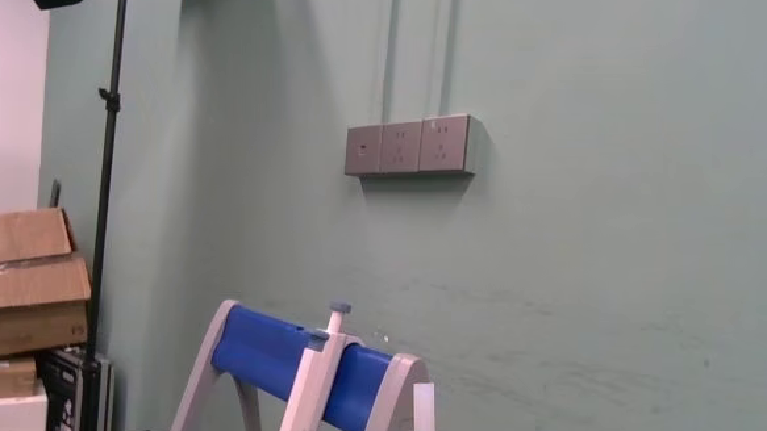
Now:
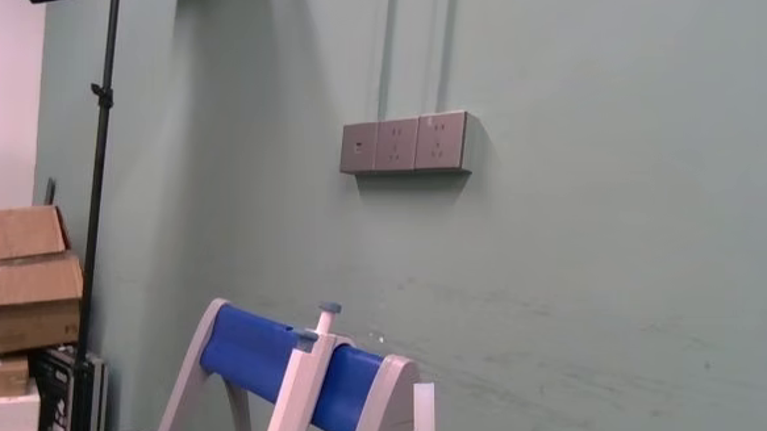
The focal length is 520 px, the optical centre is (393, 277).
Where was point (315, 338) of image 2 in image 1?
[326, 337]
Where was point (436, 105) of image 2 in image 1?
[439, 108]
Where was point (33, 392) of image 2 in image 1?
[41, 392]
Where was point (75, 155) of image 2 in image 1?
[80, 158]
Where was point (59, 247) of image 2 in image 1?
[66, 249]
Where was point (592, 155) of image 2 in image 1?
[593, 157]
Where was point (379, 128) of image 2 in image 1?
[383, 130]
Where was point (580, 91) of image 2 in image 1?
[581, 94]
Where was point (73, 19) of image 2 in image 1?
[77, 20]
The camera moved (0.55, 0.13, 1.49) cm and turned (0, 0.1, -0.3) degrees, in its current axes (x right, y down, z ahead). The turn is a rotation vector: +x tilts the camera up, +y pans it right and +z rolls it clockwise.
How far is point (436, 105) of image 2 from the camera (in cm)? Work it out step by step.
Match in image 1: (439, 108)
Lens distortion: small
With the camera's turn undone = (439, 108) rotated by (0, -0.1, 0.3) degrees = (439, 108)
Parallax in x = 439 - 436 = 3 px, too small to triangulate
Depth ≈ 84.4 cm
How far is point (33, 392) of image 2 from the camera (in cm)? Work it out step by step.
Match in image 1: (41, 392)
Lens distortion: small
With the camera's turn undone = (41, 392) rotated by (0, -0.1, 0.3) degrees = (39, 390)
Parallax in x = 39 - 33 = 6 px, too small to triangulate
Depth ≈ 157.5 cm
